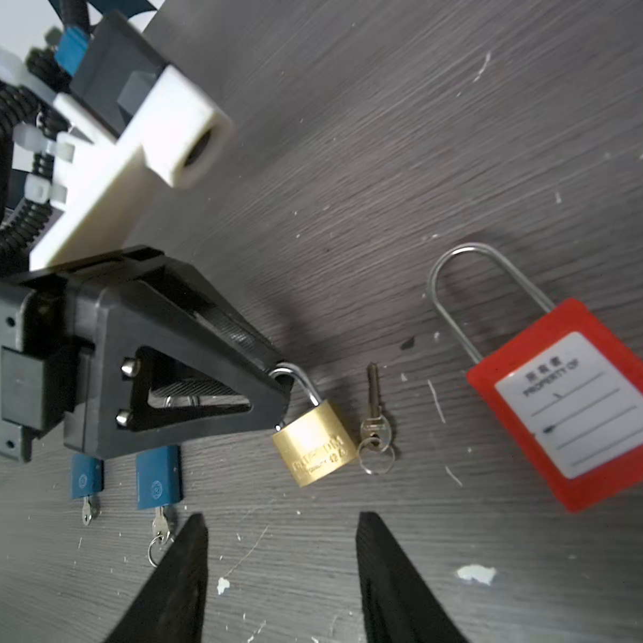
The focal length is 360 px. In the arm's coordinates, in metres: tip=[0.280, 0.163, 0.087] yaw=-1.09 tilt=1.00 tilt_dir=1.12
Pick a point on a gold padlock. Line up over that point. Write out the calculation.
Gold padlock: at (312, 448)
Going straight down, the gripper lands at: (403, 495)
Error right in the picture ≈ -0.034 m
Error up in the picture ≈ 0.018 m
Picture right, in the arm's axes = (cos(yaw), sin(yaw)) = (cos(-1.09), sin(-1.09)) = (0.462, -0.887)
Picture up, in the arm's axes = (-sin(yaw), cos(yaw)) = (0.887, 0.462)
Move = error right · picture right + error up · picture up = -0.034 · (0.462, -0.887) + 0.018 · (0.887, 0.462) = (0.000, 0.038) m
Target = tip + move = (0.280, 0.163) + (0.000, 0.038) = (0.280, 0.201) m
Length of the move = √(0.000² + 0.038²) = 0.038 m
Lined up to begin with (within 0.02 m)? 0.038 ≥ 0.02, so no
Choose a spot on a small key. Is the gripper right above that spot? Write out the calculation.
Small key: at (373, 406)
Going straight down, the gripper lands at: (403, 495)
Error right in the picture ≈ -0.009 m
Error up in the picture ≈ 0.034 m
Picture right, in the arm's axes = (cos(yaw), sin(yaw)) = (cos(-1.09), sin(-1.09)) = (0.462, -0.887)
Picture up, in the arm's axes = (-sin(yaw), cos(yaw)) = (0.887, 0.462)
Move = error right · picture right + error up · picture up = -0.009 · (0.462, -0.887) + 0.034 · (0.887, 0.462) = (0.026, 0.024) m
Target = tip + move = (0.280, 0.163) + (0.026, 0.024) = (0.306, 0.187) m
Length of the move = √(0.026² + 0.024²) = 0.035 m
Lined up (within 0.02 m)? 0.035 ≥ 0.02, so no
